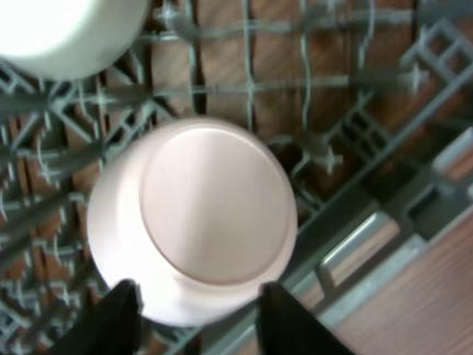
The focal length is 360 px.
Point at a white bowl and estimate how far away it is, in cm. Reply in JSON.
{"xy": [193, 212], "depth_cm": 18.4}
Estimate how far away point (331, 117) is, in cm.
25.0
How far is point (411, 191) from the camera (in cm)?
19.5
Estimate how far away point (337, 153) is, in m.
0.252
